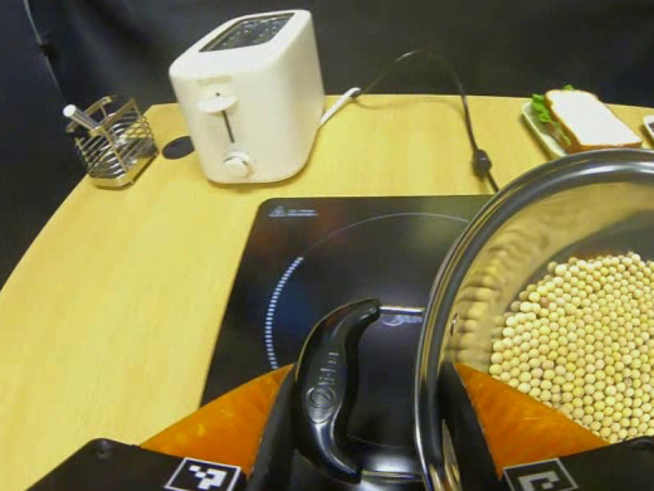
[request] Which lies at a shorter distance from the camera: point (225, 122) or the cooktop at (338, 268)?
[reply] The cooktop at (338, 268)
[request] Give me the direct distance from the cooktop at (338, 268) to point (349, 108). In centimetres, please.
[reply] About 38cm
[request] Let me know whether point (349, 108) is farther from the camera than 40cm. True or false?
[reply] True
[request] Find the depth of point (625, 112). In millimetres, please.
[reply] About 490mm
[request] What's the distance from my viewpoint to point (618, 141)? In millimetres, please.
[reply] About 392mm
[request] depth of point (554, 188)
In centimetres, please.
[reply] About 17cm
